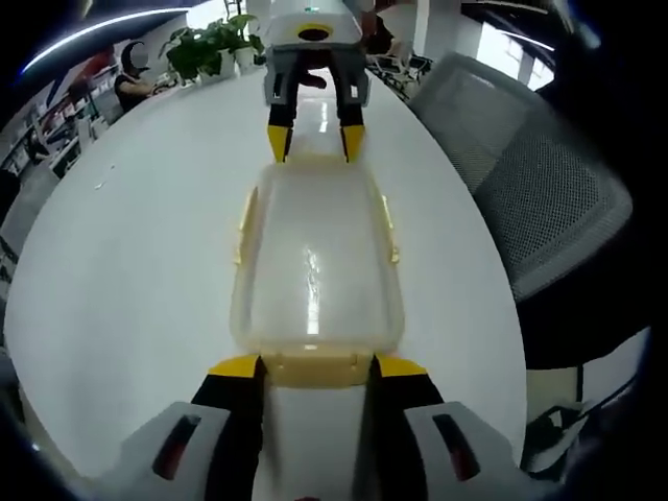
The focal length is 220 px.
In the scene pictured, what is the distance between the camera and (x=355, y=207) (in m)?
0.191

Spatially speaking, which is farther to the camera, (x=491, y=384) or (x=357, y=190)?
(x=357, y=190)

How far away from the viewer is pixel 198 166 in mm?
233

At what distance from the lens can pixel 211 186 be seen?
20.9cm

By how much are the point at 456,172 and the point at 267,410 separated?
12.22 inches

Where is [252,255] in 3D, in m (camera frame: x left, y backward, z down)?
(0.056, -0.160, 0.002)

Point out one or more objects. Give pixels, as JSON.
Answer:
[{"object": "smooth white glossy table", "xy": [126, 240]}, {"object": "chair", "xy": [543, 198]}]

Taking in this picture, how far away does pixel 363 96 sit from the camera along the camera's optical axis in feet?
0.576

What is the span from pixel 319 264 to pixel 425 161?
0.202 meters

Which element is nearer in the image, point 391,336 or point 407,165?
point 391,336

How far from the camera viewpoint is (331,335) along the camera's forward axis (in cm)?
12.1

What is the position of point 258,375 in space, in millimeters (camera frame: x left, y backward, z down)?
(32, -89, 58)

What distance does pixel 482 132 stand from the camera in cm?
23.3

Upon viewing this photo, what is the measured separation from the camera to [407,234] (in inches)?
6.97

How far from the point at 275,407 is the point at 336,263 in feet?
0.336

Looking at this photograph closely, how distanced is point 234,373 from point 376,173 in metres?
0.216

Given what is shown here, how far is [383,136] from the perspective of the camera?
0.272 metres

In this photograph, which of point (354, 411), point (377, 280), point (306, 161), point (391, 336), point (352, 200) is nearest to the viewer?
point (354, 411)
